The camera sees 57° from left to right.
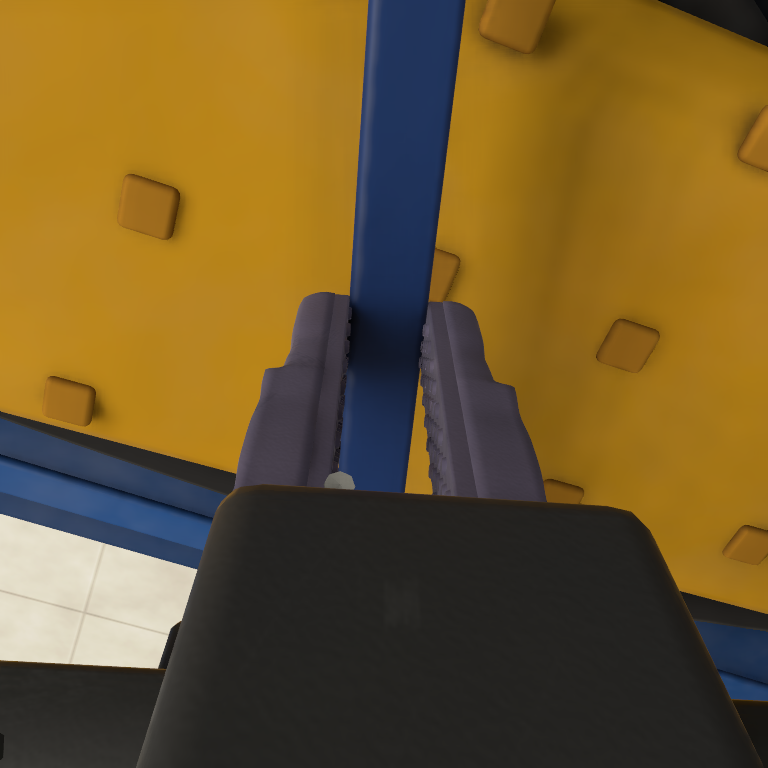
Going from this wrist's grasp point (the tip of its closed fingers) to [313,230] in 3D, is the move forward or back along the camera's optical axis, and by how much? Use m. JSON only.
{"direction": "forward", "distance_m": 0.039}

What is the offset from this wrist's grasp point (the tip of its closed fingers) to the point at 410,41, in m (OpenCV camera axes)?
(0.004, -0.052, -0.035)

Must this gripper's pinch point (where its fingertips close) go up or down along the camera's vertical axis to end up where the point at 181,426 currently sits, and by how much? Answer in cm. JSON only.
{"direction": "down", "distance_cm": 2.7}

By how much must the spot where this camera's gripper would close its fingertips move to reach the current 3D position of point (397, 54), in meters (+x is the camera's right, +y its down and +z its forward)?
(0.002, -0.050, -0.033)

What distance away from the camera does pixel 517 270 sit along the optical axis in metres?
0.214

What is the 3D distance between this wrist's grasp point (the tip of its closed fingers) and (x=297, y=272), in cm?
5.7

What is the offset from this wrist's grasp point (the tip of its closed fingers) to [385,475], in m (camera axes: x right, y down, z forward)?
(0.000, 0.037, 0.016)

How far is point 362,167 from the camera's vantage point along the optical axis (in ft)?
0.477

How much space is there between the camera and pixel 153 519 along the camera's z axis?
1.093 ft

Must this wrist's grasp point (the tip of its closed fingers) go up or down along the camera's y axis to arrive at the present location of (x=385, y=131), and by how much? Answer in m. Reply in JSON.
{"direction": "up", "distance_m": 0.037}

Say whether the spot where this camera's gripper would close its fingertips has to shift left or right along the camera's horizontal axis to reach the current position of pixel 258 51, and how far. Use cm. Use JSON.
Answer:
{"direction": "left", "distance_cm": 3.3}

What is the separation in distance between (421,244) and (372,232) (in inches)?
0.43

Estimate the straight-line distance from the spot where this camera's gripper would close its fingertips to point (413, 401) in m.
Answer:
0.019

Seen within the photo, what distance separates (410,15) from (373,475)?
0.349 feet

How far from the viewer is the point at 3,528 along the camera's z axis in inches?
54.10

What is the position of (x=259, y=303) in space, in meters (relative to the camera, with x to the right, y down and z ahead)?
(-0.038, -0.025, 0.219)

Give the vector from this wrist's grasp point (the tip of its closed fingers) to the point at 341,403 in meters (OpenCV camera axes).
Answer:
(-0.008, 0.016, -0.040)

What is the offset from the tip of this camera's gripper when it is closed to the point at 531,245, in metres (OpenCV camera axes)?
(0.043, -0.028, 0.042)

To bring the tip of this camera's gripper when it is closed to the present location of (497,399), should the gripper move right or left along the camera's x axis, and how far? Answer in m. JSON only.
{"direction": "right", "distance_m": 0.020}
